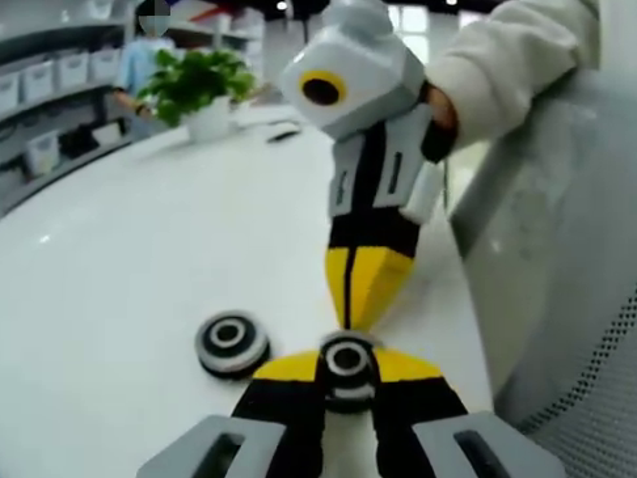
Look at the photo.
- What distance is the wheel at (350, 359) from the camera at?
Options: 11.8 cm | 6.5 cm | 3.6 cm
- 11.8 cm
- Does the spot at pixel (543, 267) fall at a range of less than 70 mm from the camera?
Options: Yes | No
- No
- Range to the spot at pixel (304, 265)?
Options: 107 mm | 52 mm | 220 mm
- 220 mm
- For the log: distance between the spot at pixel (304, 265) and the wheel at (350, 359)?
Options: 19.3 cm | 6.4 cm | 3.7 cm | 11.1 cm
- 11.1 cm
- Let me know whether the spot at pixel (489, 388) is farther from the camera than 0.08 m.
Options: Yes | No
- Yes
